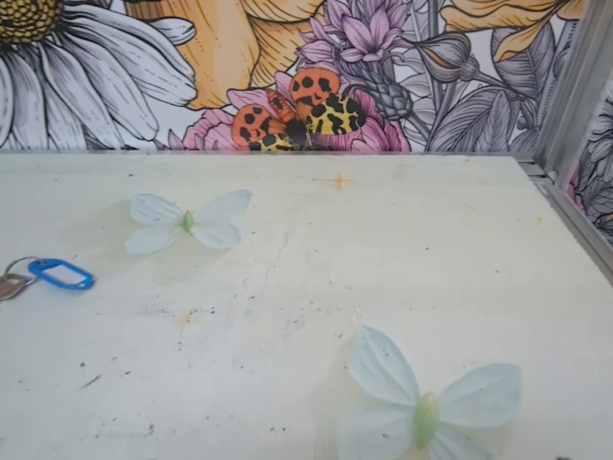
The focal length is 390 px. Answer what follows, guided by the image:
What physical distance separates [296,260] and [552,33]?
35.7 cm

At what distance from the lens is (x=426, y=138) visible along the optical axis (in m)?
0.469

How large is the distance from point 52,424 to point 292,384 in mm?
124

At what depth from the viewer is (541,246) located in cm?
30.4

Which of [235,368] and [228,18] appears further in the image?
[228,18]

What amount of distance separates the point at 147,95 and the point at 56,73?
0.086m

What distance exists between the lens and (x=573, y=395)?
20.2 centimetres

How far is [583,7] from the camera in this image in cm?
37.8

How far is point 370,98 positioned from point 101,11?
0.887ft

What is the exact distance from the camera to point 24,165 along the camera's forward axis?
42.6cm

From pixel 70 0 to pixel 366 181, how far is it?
12.35 inches

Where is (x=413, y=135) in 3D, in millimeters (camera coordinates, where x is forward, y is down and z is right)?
(467, -105, 133)

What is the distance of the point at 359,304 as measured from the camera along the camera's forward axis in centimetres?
26.5

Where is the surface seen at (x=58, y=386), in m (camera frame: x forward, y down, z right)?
(0.231, 0.083, -0.137)

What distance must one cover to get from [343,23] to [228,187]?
19.3cm

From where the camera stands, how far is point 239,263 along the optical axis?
0.995 ft

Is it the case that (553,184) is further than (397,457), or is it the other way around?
(553,184)

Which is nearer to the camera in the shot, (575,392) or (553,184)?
(575,392)

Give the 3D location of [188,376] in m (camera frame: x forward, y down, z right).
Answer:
(0.230, 0.080, -0.066)

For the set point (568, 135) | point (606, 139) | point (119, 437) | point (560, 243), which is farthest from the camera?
point (568, 135)

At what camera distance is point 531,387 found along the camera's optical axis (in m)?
0.208

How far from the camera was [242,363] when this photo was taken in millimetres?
235

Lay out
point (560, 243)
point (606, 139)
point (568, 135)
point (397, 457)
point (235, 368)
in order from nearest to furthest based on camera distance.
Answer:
point (397, 457), point (235, 368), point (560, 243), point (606, 139), point (568, 135)
